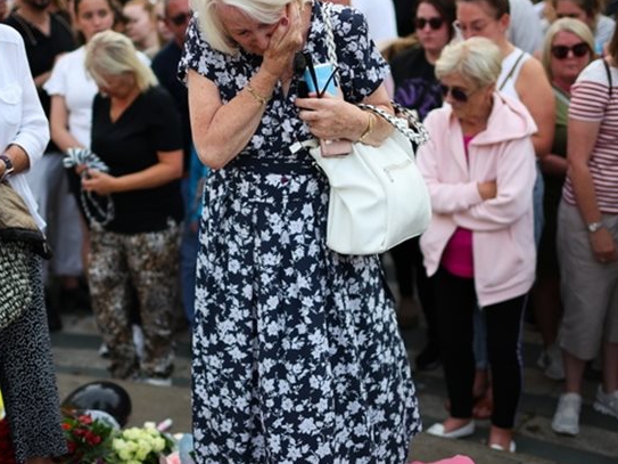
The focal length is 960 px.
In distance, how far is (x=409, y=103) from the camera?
5.50 meters

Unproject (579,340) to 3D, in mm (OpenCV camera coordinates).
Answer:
(1354, 542, 4870)

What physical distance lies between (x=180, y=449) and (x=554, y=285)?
8.27 ft

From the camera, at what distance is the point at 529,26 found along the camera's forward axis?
6858mm

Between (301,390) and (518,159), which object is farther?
(518,159)

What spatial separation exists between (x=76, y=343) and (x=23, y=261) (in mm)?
3204

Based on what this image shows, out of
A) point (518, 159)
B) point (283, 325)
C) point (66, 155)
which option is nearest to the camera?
point (283, 325)

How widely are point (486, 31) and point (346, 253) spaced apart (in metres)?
2.58

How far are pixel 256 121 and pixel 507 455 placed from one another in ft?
6.87

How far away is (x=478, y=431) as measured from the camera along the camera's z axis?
487 centimetres

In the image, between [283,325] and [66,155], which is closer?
[283,325]

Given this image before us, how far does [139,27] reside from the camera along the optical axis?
23.1 feet

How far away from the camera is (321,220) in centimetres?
288

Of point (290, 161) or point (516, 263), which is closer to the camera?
point (290, 161)

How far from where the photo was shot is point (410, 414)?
3.26 meters

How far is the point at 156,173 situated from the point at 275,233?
2466 mm

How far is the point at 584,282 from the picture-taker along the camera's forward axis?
4.81 meters

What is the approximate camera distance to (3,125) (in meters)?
3.22

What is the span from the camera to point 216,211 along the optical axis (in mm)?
2938

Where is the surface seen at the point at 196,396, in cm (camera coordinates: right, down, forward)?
(-36, 52, 305)

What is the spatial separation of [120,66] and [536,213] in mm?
2246

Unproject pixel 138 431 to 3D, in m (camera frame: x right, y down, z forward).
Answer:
(-0.69, 0.81, 3.86)

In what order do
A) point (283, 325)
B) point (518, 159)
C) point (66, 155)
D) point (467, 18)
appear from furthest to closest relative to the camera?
point (66, 155)
point (467, 18)
point (518, 159)
point (283, 325)
